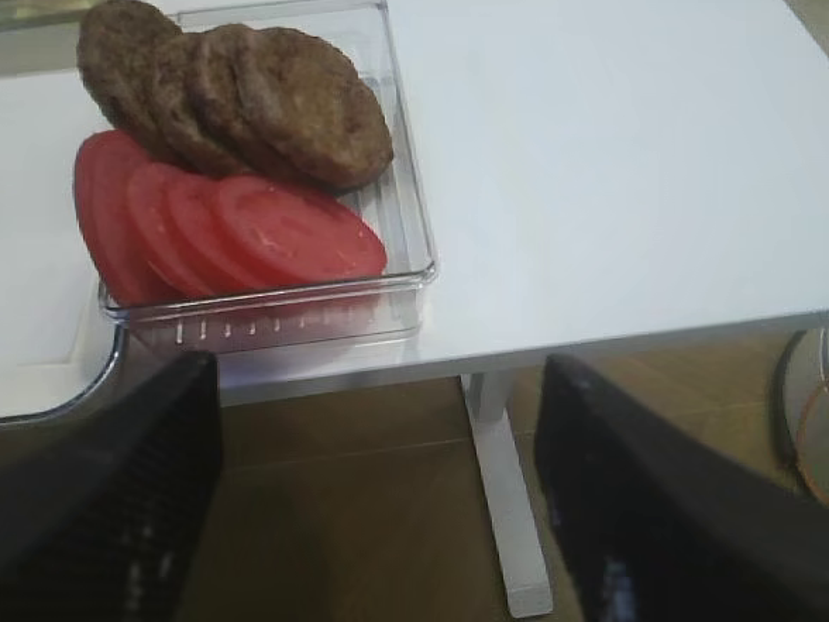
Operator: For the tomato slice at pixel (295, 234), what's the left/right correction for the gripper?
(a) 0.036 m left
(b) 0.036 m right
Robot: (a)
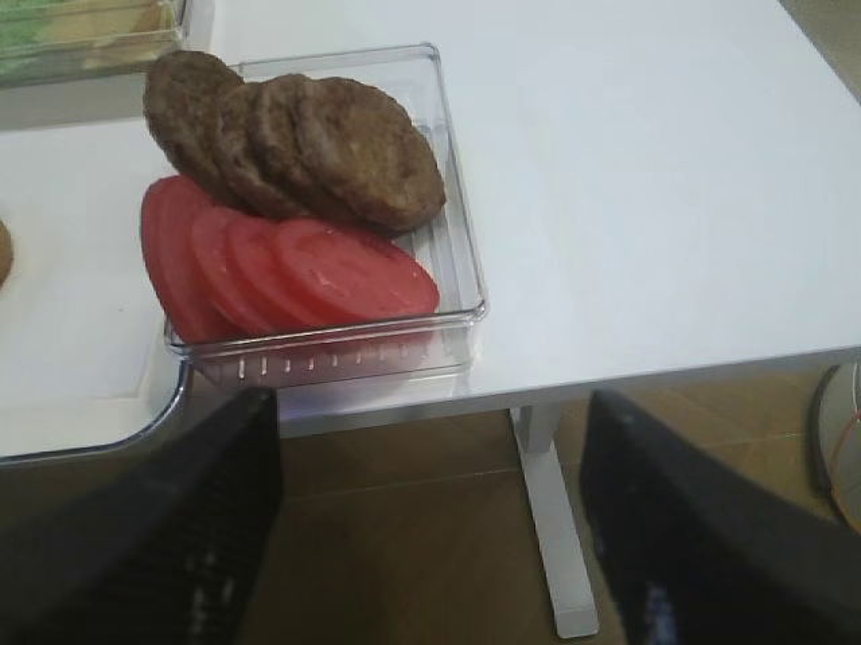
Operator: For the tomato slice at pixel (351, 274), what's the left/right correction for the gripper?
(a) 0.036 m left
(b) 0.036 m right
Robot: (a)
